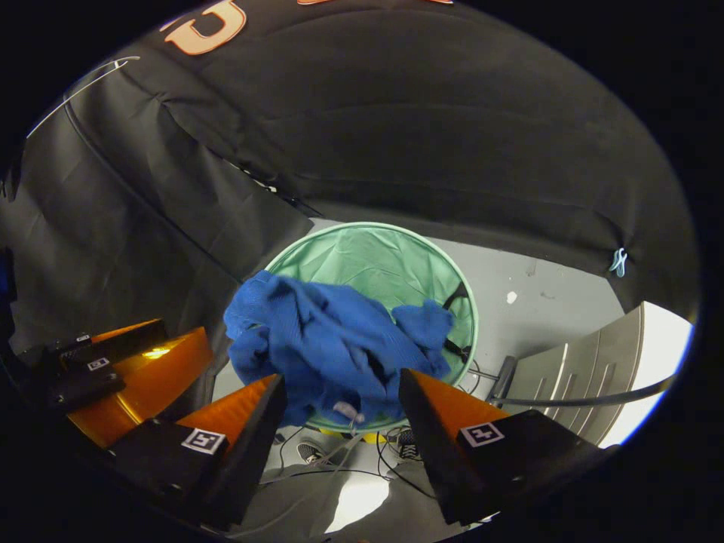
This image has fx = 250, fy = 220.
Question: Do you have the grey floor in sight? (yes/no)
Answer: yes

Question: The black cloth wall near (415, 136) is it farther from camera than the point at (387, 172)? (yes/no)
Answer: no

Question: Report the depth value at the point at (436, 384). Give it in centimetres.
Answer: 12.4 centimeters

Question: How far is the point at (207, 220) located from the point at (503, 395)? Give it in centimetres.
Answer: 113.0 centimeters

